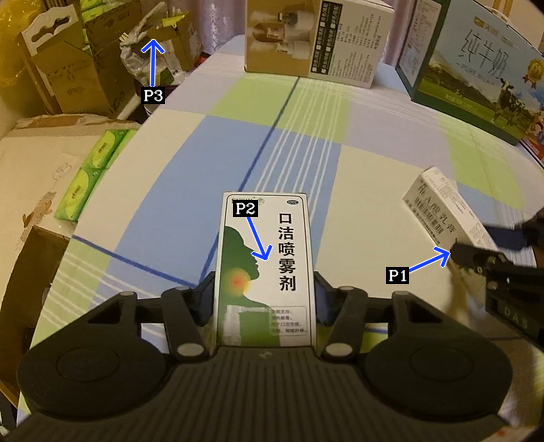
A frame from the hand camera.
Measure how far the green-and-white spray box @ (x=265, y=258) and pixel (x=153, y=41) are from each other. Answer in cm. 83
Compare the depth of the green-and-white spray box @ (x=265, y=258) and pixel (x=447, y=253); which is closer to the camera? green-and-white spray box @ (x=265, y=258)
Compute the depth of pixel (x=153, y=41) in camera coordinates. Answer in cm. 61
